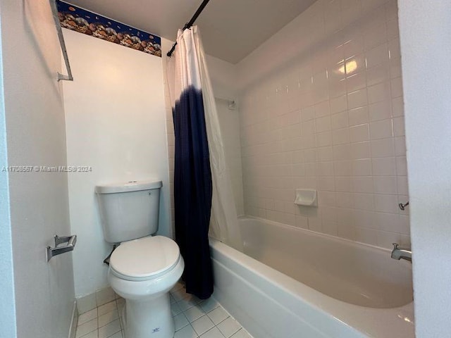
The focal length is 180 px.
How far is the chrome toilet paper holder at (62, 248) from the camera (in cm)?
67.1
